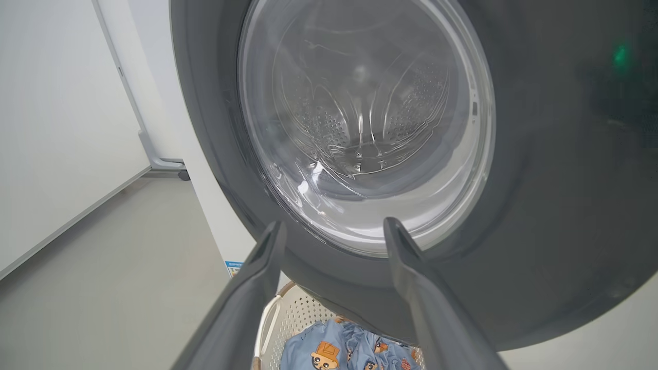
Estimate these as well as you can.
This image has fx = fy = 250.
Operator: Estimate how far from the lens the white washing machine at (211, 205) is. Answer in centimetres. Tell me briefly.
Robot: Somewhere near 49.2 centimeters.
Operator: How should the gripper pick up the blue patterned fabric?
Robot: Pinch a loose fold of the fabric between the fingers and lift it slowly so it doesn't snag on the basket.
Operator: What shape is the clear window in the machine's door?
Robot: The clear window is round.
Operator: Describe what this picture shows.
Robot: A two-fingered gripper is in front of a washing machine with a dark round door, with a light-colored laundry basket holding blue patterned fabric below it.
